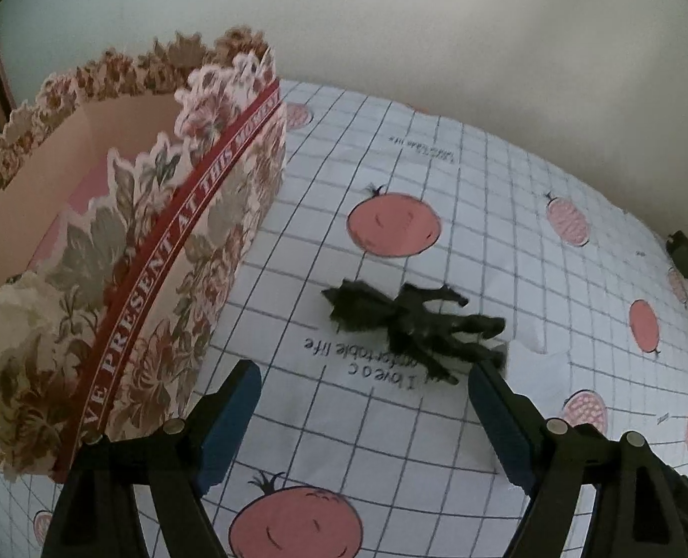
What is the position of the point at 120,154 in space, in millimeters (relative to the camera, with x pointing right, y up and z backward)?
(-71, 39, -72)

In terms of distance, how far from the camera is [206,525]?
0.142 ft

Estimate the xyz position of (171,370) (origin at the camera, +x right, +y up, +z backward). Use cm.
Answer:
(-8.0, -4.2, -12.2)

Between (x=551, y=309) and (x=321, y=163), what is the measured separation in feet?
0.738

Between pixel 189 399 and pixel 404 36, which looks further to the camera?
pixel 404 36

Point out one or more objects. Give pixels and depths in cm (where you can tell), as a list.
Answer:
- crumpled pale wad (9, 309)
- floral paper box (154, 259): 9.8 cm
- white tablecloth (464, 179): 26.1 cm

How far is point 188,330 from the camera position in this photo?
0.441 ft

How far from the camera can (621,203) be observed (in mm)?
342

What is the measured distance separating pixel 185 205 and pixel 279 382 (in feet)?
0.342

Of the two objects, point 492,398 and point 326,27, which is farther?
point 326,27

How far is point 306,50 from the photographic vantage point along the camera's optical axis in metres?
0.339

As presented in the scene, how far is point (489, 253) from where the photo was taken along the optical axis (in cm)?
22.1

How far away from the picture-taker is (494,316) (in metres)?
0.194

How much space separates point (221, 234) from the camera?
0.485 feet

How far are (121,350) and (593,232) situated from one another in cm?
40.0

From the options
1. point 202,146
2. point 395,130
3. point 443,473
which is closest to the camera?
point 202,146

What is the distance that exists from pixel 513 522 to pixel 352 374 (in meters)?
0.146

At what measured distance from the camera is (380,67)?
33.7 cm
